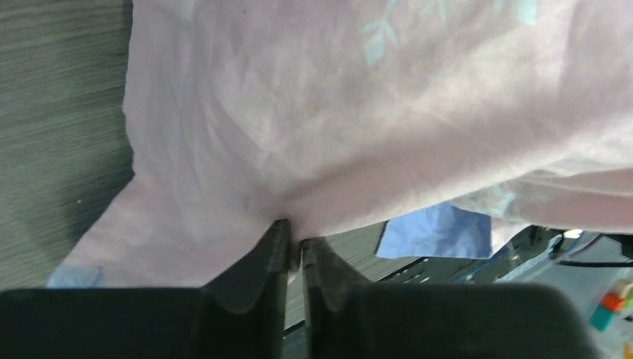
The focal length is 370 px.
Q1. Camera-to-point 277,259 range?
A1. around 9.6 cm

Q2. depth of point 620,358
A2. around 77.9 cm

Q3. If you measured straight from point 237,174 to point 20,162 with a ruler, what would you get?
A3. around 10.8 cm

Q4. What is the depth value of point 237,174?
A4. around 15.9 cm

Q5. Quick one: depth of point 54,126?
A5. around 17.0 cm

